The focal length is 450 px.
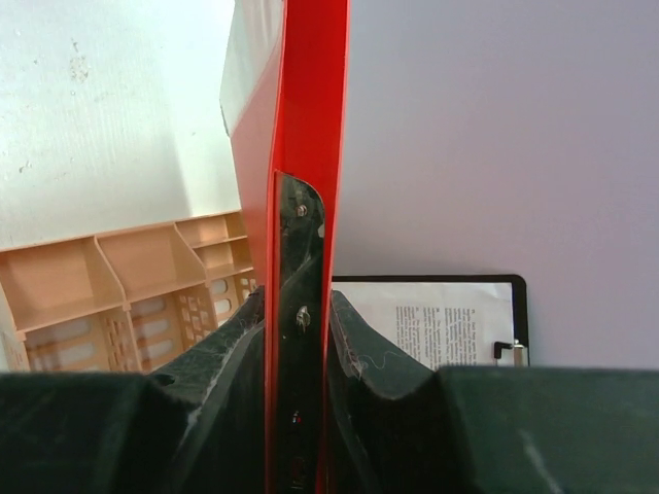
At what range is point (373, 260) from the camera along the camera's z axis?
531 mm

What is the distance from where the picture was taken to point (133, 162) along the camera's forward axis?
46.5 cm

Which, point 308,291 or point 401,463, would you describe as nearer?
point 401,463

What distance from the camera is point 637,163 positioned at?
0.340 metres

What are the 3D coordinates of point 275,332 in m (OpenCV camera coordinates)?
(-0.013, 0.020, 0.103)

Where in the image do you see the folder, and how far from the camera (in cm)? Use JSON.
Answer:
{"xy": [310, 104], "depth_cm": 10.0}

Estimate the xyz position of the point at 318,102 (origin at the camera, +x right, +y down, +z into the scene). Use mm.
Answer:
(-3, -32, 100)

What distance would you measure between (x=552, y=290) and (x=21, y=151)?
493 mm

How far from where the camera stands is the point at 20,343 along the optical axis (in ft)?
1.038

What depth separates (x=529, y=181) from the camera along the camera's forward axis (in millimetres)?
395

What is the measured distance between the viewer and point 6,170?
38.3 cm

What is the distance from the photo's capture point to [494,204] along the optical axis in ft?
1.378

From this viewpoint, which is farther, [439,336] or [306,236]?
[439,336]

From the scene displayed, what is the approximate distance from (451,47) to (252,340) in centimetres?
40.8

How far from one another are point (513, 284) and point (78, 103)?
0.453 m

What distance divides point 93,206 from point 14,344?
0.156m

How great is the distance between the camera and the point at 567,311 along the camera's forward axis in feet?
1.286

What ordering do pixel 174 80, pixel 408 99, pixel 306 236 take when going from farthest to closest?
pixel 174 80
pixel 408 99
pixel 306 236
